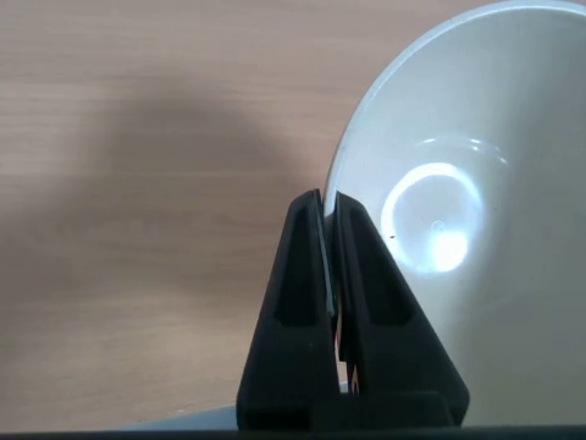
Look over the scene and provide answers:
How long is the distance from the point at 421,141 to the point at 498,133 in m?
0.029

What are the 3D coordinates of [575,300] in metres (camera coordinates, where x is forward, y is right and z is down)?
(0.146, 0.105, 0.030)

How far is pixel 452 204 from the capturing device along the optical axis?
16.1cm

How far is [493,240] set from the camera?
16.2 centimetres

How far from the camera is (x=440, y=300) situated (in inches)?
6.42

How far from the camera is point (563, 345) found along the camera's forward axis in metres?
0.141

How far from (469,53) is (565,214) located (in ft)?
0.246

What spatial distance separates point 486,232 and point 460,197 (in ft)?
0.061

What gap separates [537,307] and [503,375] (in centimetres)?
3.0

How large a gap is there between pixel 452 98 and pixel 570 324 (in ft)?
0.306

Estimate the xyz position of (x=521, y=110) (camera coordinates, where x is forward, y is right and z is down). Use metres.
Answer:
(0.141, 0.082, -0.039)

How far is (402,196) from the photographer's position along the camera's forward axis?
158mm

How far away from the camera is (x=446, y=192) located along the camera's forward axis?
159 millimetres

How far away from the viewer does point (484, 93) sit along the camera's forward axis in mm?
138

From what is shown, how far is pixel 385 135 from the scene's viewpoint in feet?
0.462

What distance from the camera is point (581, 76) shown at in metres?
0.126

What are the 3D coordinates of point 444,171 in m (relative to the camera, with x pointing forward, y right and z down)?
(0.157, 0.060, -0.019)

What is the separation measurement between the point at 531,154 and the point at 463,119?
1.22 inches
